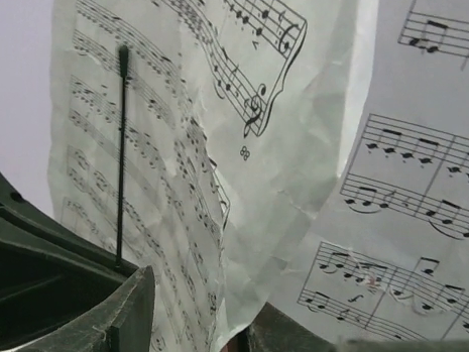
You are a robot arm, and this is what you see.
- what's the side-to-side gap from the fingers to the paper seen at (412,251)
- 6.6 centimetres to the right
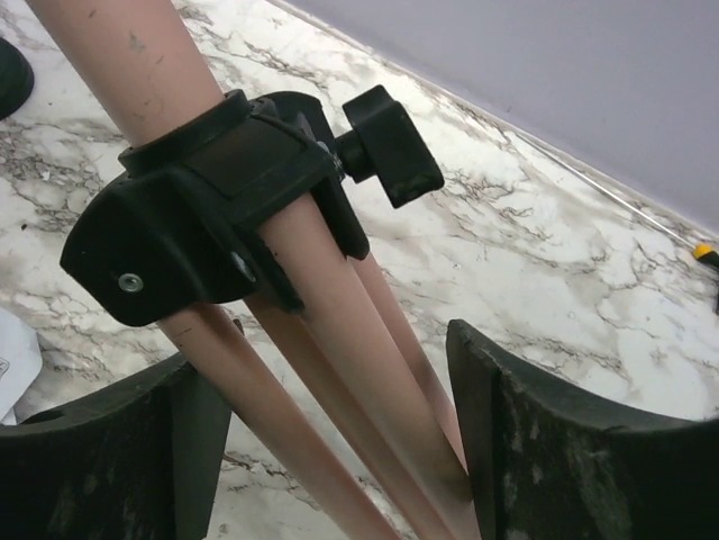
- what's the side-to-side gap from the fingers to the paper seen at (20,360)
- 20.4 centimetres to the left
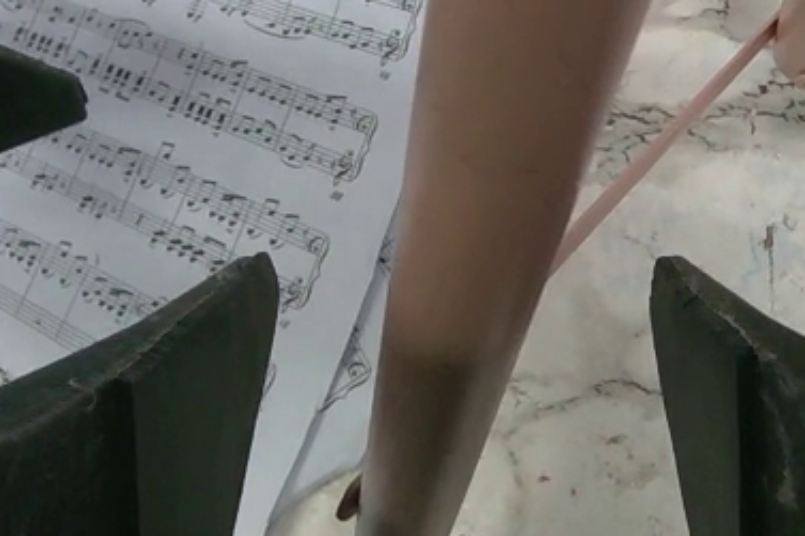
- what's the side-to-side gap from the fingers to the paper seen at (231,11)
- 8.3 centimetres to the left
